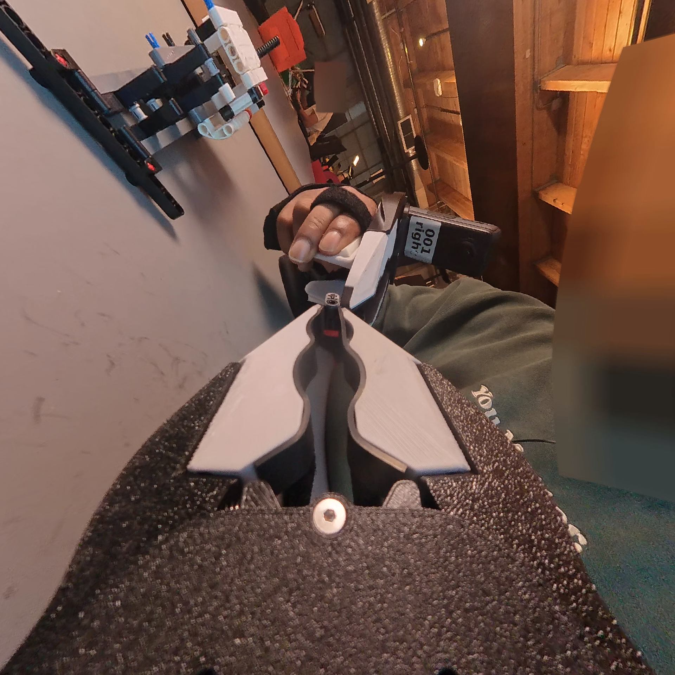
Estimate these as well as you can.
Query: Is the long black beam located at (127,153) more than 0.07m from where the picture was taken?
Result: yes
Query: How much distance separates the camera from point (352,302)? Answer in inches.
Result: 6.1in
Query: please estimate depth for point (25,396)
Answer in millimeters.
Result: 85mm
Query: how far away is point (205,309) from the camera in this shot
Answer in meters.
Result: 0.183m
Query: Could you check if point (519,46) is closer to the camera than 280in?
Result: yes
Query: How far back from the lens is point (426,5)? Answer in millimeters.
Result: 4086mm
